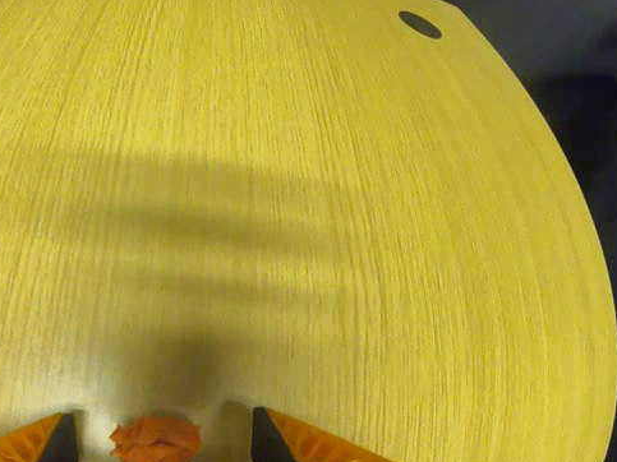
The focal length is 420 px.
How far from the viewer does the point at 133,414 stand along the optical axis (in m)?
0.138

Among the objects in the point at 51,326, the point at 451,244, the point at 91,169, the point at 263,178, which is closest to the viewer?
the point at 51,326

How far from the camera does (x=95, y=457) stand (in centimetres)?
12.3

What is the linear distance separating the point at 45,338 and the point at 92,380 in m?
0.028

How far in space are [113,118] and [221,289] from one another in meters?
0.123

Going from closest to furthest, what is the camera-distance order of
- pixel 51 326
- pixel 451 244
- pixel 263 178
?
1. pixel 51 326
2. pixel 263 178
3. pixel 451 244

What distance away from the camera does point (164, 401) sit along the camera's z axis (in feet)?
0.478

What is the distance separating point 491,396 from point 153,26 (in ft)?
1.177

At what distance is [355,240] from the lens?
220mm

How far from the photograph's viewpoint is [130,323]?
0.507 feet

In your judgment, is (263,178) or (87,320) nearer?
(87,320)

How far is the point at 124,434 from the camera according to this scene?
0.125 m

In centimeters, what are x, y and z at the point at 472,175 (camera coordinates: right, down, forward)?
(12.8, -4.6, 29.4)

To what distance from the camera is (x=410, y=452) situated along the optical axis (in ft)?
0.584

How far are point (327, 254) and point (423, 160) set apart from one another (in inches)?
4.75

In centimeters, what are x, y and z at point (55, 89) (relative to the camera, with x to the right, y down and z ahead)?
(-14.2, -9.8, 19.4)

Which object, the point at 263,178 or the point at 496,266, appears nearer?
the point at 263,178

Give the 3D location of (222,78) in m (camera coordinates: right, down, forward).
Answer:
(-0.049, -0.112, 0.245)

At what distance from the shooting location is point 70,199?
0.168 metres

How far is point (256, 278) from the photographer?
187 mm

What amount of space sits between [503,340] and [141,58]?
31.0cm

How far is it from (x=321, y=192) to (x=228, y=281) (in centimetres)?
8.1

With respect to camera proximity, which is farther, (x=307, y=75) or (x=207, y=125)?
(x=307, y=75)
